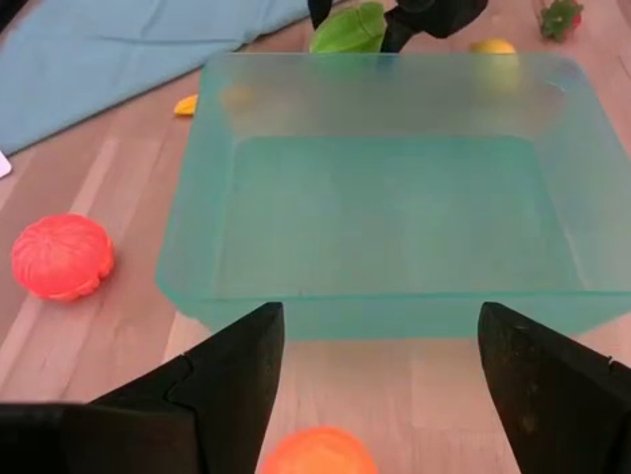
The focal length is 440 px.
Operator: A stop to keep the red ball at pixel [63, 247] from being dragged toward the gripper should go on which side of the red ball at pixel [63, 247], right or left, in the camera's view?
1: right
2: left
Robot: 1: right
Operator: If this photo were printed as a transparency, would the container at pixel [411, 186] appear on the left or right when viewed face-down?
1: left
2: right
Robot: 1: left
